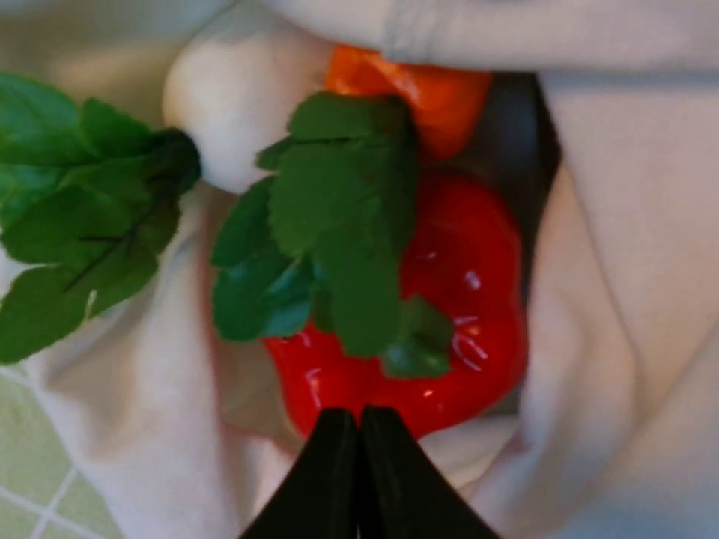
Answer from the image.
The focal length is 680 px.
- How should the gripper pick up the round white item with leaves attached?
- Close gently around its rounded white body rather than pulling on the leaves, and keep clear of the cloth beside it.
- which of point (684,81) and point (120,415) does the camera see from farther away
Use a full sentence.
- Comparing point (120,415) and point (684,81), the more distant object is point (120,415).
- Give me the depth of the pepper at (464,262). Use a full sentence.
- The distance between the lens and the pepper at (464,262) is 171 millimetres.
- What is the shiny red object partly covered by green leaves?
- It looks like a red bell pepper.
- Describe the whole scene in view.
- Several vegetable-like items, one red, one orange and one white, sit among folds of pale cloth, with green leaves lying over them. A dark gripper reaches in from the bottom edge, and a greenish tiled surface shows at the lower left.
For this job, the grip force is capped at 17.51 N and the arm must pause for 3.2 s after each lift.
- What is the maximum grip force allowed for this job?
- The grip force is capped at 17.51 N.
